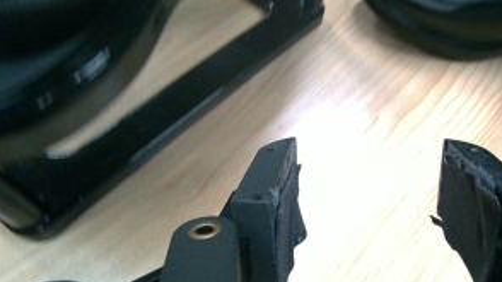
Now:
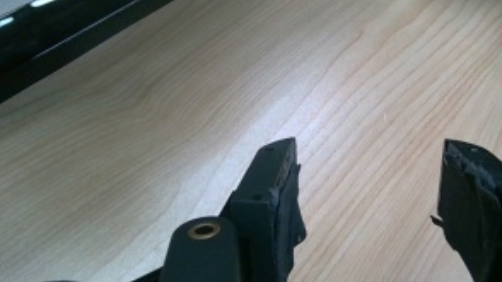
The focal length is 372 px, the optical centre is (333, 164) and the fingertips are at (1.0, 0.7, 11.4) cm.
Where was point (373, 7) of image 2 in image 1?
[386, 93]
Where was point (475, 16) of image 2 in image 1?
[475, 93]
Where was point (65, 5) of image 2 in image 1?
[147, 116]
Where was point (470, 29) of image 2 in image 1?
[470, 107]
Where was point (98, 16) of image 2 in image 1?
[169, 122]
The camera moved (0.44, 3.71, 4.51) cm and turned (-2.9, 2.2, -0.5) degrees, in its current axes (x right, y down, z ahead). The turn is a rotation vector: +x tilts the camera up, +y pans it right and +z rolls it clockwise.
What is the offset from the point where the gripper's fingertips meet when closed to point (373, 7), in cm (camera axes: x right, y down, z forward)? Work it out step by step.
In image 1: (386, 93)
Lens distortion: small
Corrected for the turn = (386, 93) rotated by (2.9, -2.2, 0.5) degrees = (373, 74)
Disparity in y = 74 − 7 = 67 px
Pixels from centre = 74 − 164 = -90 px
Depth = (focal length × move down − pixels from centre × move ahead) ÷ disparity = (372 × 3.71 − (-90) × 4.51) ÷ 67 = (1380.12 − (-405.9)) ÷ 67 = 1786.02 ÷ 67 = 26.7 cm
Right of the camera = (x − centre x) × depth ÷ focal length = (373 − 333) × 26.7 ÷ 372 = 2.9 cm
Down from the camera = (y − centre y) × depth ÷ focal length = (7 − 164) × 26.7 ÷ 372 = -11.3 cm
Offset = (right, down, depth) − fingertips = (2.9, -11.3, 26.7) − (1.0, 0.7, 11.4) = (1.9, -12.0, 15.3) cm
Between the fingers? no
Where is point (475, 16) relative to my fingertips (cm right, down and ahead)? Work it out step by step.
In image 1: (475, 93)
Lens distortion: small
Corrected for the turn = (475, 93) rotated by (2.9, -2.2, 0.5) degrees = (461, 76)
Disparity in y = 76 − 16 = 60 px
Pixels from centre = 76 − 164 = -88 px
Depth = (focal length × move down − pixels from centre × move ahead) ÷ disparity = (372 × 3.71 − (-88) × 4.51) ÷ 60 = (1380.12 − (-396.88)) ÷ 60 = 1777 ÷ 60 = 29.6 cm
Right of the camera ≈ 11.5 cm
Down from the camera ≈ -11.9 cm
Offset = (right, down, depth) − fingertips = (11.5, -11.9, 29.6) − (1.0, 0.7, 11.4) = (10.5, -12.6, 18.2) cm
Between the fingers? no
